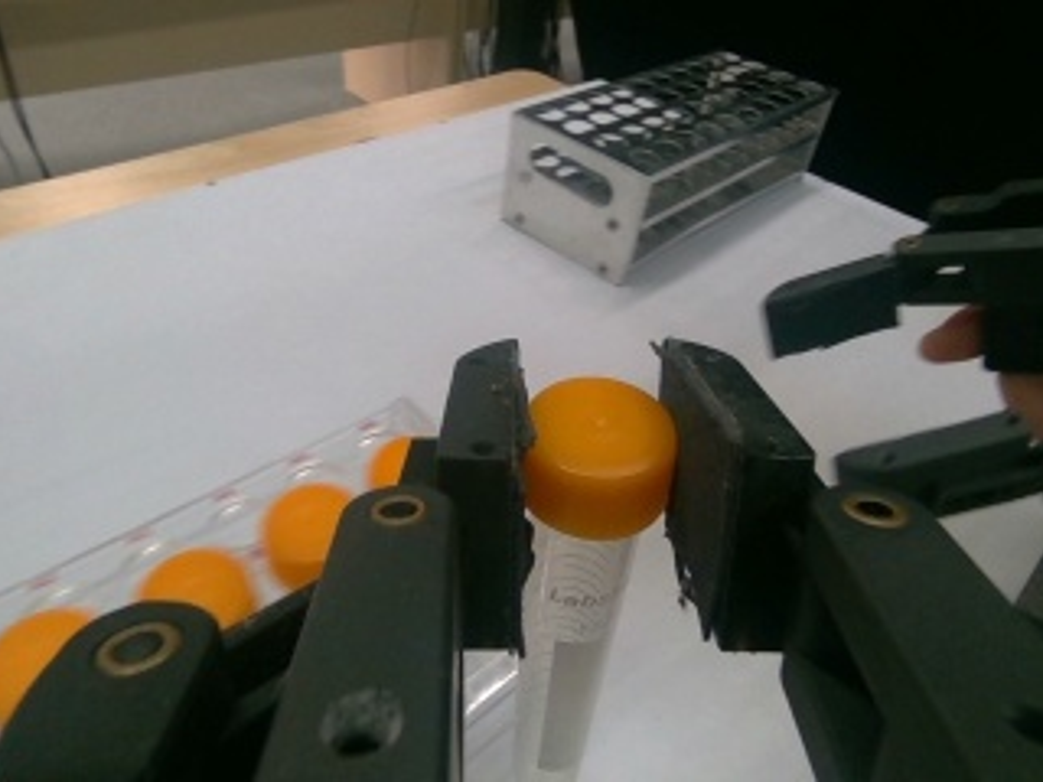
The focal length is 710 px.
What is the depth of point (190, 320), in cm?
37.0
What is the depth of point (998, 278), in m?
0.20
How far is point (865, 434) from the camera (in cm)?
35.6
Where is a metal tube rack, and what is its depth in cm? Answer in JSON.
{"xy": [666, 131], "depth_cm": 42.5}
